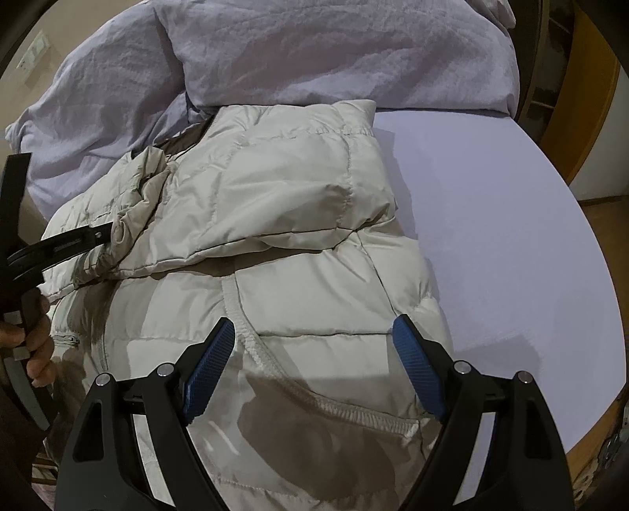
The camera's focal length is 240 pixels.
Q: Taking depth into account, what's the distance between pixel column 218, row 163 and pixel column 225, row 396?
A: 0.182 m.
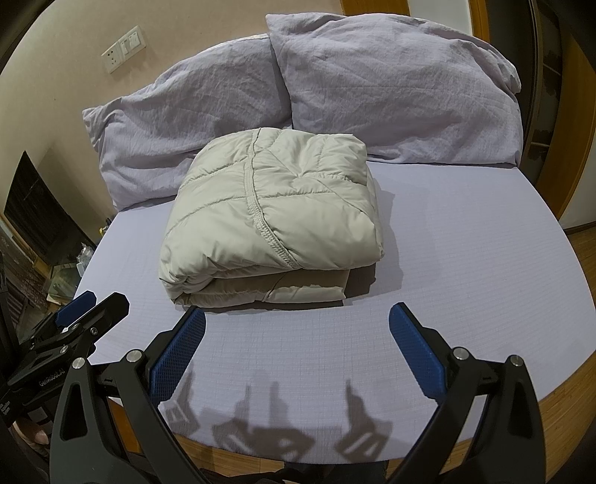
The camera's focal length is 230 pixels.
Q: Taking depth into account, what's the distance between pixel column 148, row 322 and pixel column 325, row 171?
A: 0.361 m.
